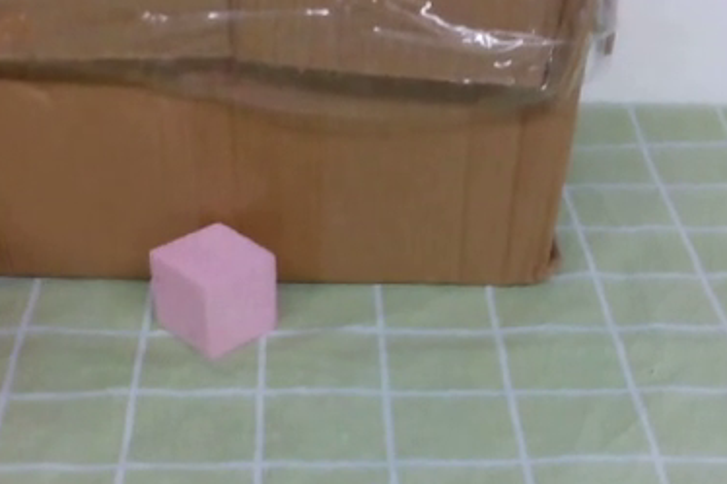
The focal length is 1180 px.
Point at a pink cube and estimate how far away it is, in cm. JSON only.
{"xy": [212, 276], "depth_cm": 46.0}
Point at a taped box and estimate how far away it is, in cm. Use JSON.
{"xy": [346, 92], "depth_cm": 44.9}
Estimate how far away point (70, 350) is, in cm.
47.4
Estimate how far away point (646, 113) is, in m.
0.65
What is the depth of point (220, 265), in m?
0.47
